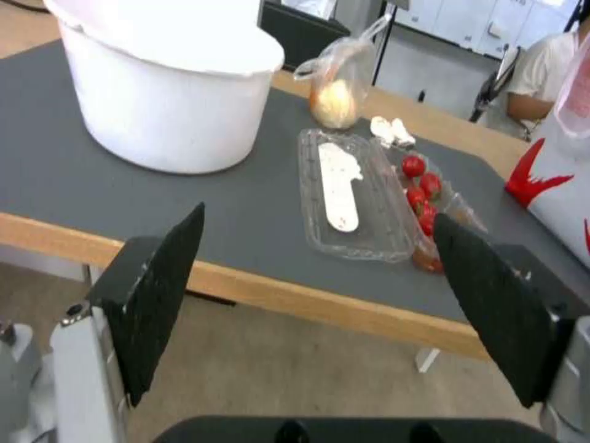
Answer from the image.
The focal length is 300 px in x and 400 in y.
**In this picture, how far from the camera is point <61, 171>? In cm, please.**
roughly 25.3 cm

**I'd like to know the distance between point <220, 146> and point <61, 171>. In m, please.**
roughly 0.135 m

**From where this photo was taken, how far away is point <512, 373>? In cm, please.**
roughly 8.3 cm

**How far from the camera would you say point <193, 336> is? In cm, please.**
roughly 110.6 cm

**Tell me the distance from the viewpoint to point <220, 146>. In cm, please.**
roughly 28.5 cm

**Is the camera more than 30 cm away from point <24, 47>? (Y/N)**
Y

